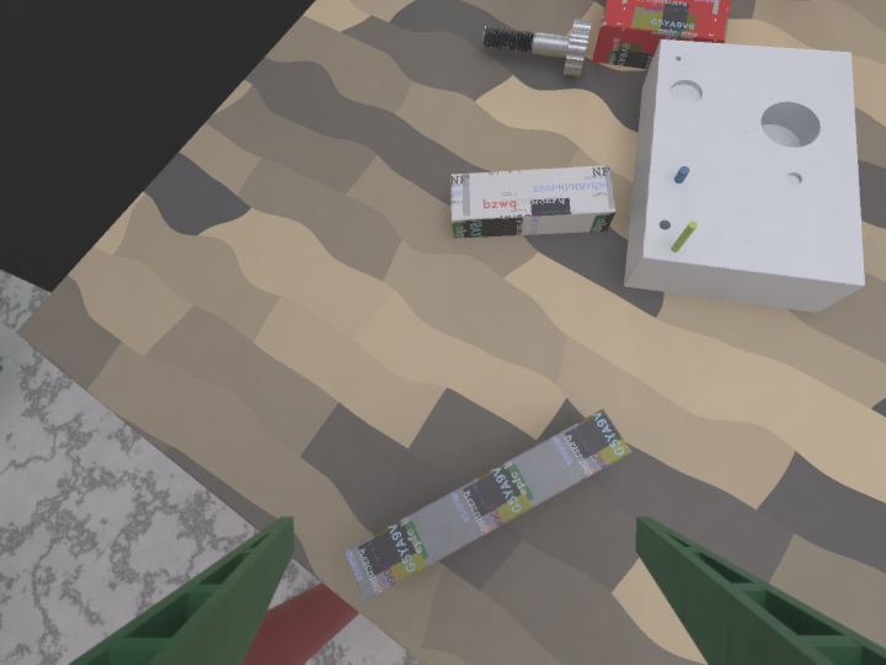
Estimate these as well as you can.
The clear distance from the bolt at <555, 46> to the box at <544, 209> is 9 cm.
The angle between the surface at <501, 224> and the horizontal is 90 degrees.
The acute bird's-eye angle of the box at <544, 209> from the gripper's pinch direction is 0 degrees.
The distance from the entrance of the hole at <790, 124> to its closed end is 2 cm.
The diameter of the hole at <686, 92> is 2 cm.
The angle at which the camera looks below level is 71 degrees.
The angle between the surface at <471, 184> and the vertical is 90 degrees.
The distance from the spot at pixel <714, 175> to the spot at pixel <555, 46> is 17 cm.
